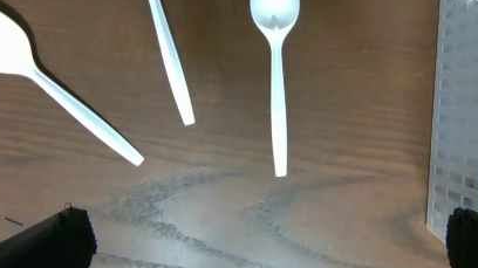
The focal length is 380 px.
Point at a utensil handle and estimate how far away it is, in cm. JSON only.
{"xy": [91, 122], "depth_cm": 28.1}
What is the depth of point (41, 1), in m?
0.279
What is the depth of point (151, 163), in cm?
28.7
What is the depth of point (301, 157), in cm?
29.9
